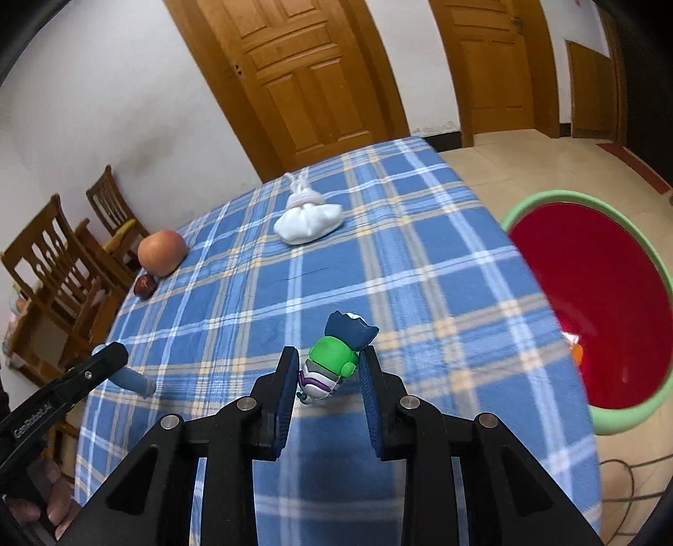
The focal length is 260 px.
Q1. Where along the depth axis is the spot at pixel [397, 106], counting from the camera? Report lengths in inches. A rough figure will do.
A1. The spot at pixel [397, 106] sits about 47 inches away.

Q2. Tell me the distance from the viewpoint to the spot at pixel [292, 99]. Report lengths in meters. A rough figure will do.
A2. It's about 1.32 meters away.

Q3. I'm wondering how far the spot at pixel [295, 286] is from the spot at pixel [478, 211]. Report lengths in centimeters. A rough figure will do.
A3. Around 18 centimeters, point to point.

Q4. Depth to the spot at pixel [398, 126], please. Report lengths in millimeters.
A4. Close to 1291 millimeters.

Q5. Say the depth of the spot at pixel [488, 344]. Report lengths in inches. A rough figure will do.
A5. Looks like 5 inches.

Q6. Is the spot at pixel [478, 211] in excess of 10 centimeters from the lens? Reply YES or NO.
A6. YES

